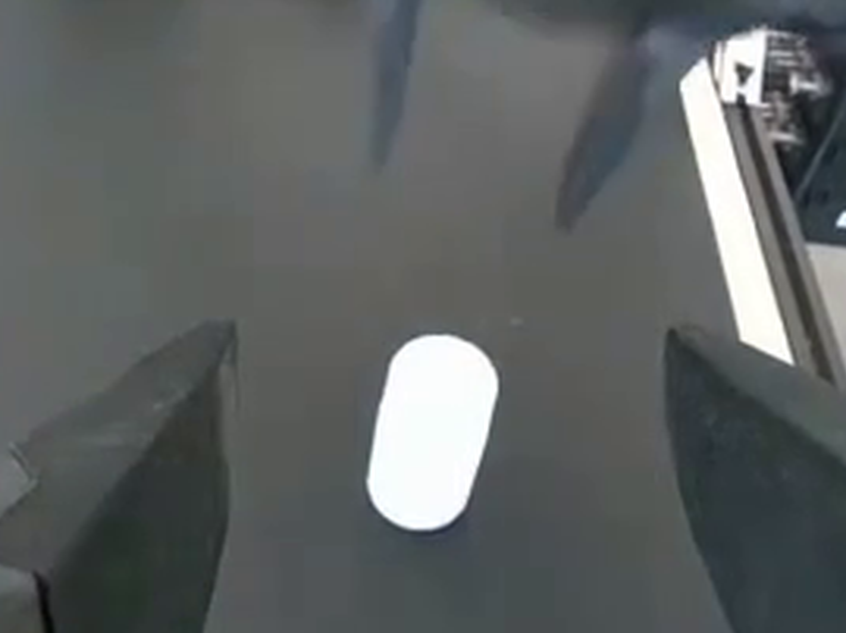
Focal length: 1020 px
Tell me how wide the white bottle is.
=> About 3.2 cm.
